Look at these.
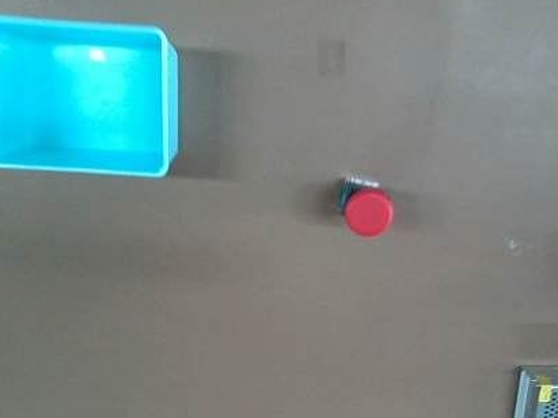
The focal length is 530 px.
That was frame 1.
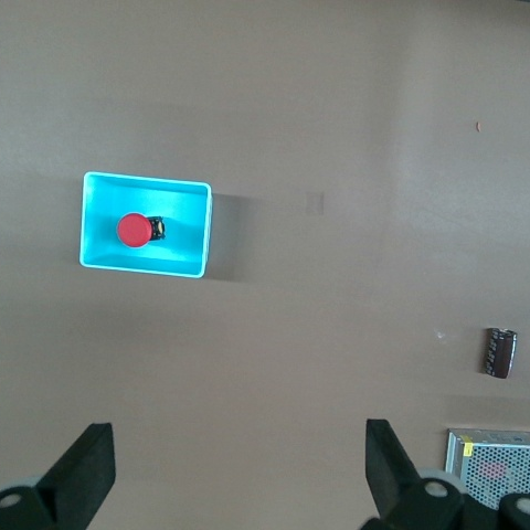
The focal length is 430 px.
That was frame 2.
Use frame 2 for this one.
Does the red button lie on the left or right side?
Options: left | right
left

